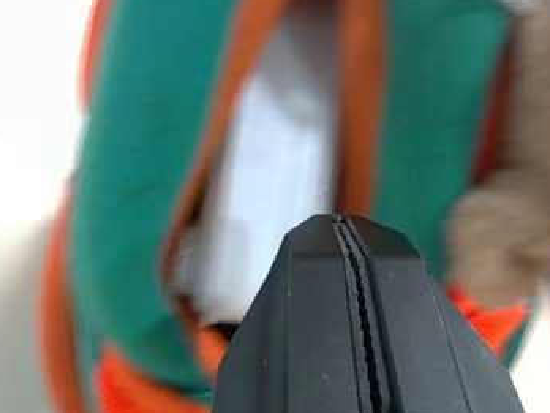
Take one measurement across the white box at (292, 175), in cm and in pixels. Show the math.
Real size ≈ 2.2 cm
Opposite edges: (224, 149), (333, 191)
Apparent size = √((333 − 224)² + (191 − 149)²) = 117 px
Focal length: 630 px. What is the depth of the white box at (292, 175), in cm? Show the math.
Depth = focal length × real size ÷ apparent size = 630 × 2.2 ÷ 117 = 11.8 cm
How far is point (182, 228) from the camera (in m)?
0.118
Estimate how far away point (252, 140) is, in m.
0.116
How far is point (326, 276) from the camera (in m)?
0.073
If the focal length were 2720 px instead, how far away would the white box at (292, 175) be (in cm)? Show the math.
Depth = focal length × real size ÷ apparent size = 2720 × 2.2 ÷ 117 = 51.1 cm
